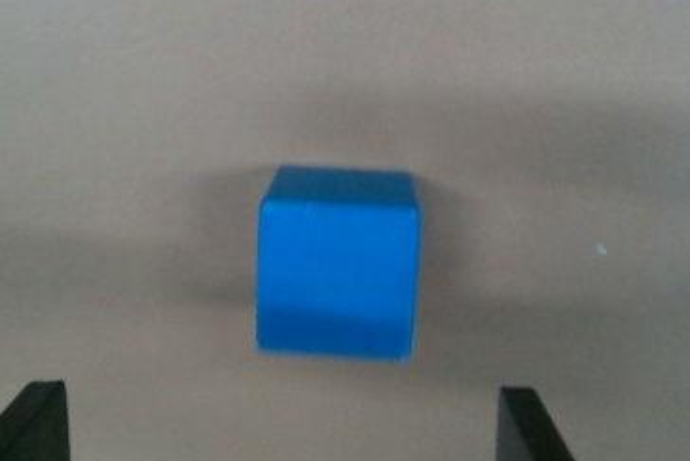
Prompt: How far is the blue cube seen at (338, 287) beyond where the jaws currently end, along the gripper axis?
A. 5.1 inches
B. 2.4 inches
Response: B

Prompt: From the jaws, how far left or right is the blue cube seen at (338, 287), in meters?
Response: 0.011 meters to the right

